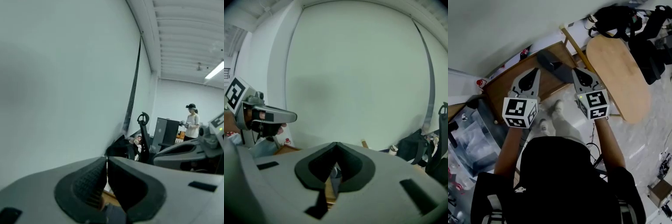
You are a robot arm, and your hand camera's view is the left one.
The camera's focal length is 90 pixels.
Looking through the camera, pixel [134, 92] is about 1.475 m away.
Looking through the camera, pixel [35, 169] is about 0.299 m away.
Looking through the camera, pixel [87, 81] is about 0.547 m away.
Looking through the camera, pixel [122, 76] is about 1.032 m away.
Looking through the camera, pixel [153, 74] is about 2.884 m away.
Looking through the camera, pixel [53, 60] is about 0.320 m away.
